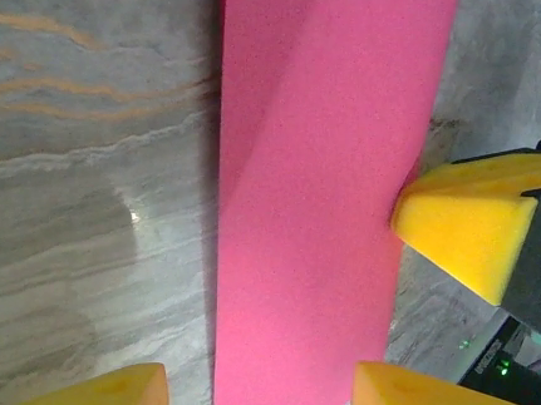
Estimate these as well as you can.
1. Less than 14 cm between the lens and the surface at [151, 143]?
Yes.
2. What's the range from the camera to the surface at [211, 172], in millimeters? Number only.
99
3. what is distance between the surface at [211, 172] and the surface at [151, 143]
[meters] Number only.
0.017
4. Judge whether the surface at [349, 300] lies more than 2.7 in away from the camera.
Yes.
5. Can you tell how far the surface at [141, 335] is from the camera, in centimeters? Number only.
10.0
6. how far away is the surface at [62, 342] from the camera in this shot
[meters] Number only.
0.085
